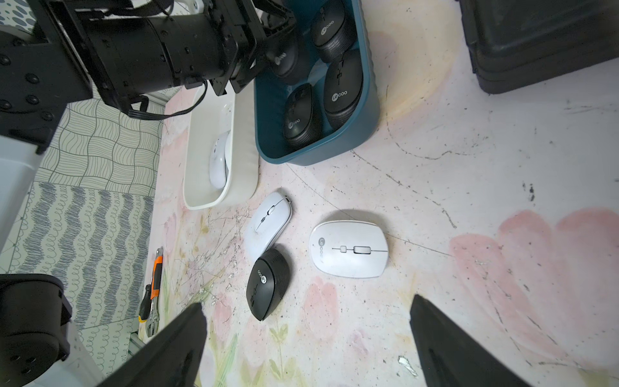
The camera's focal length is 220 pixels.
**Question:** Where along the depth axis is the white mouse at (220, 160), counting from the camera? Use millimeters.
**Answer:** 427 millimeters

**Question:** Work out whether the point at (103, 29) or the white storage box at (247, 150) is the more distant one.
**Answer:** the white storage box at (247, 150)

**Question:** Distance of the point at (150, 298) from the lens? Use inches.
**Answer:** 22.7 inches

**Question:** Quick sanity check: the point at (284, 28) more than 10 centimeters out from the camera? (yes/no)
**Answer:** yes

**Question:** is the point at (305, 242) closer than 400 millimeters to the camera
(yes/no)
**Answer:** yes

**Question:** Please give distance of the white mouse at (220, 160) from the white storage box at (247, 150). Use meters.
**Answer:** 0.097 meters

